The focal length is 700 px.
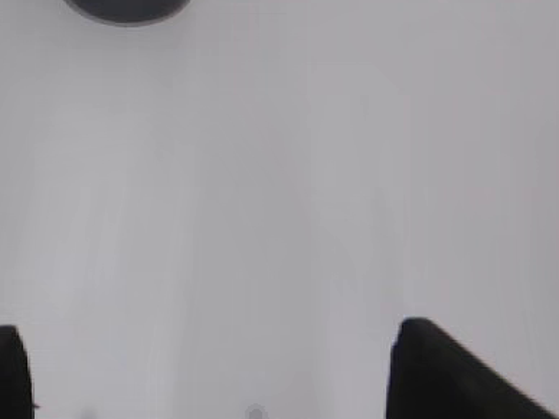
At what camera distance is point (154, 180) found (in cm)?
35.3

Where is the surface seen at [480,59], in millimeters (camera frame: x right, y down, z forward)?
(118, -89, 436)

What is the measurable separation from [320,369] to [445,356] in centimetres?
20.4

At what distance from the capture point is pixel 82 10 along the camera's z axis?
42.5cm

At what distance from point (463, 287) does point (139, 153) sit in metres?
0.173

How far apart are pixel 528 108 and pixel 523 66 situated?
0.035 meters

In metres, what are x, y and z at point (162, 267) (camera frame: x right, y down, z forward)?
(-0.054, 0.027, 0.323)

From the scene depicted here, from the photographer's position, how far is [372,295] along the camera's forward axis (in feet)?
1.079

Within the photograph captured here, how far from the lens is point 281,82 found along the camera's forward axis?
405 mm

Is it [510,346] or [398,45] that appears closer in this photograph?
[510,346]

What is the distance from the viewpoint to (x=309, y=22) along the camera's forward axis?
1.445 feet

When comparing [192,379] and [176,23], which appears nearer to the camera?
[192,379]

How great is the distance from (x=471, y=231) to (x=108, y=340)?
0.184m

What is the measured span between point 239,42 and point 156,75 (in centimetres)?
5.7

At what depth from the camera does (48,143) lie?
0.359 meters

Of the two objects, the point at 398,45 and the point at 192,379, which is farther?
the point at 398,45

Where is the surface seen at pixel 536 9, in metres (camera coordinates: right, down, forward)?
(0.162, -0.127, 0.470)

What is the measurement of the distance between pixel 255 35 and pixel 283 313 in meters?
0.188

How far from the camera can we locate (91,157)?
0.357 metres

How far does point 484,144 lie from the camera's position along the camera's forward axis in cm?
39.4

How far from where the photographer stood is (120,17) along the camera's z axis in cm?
41.7
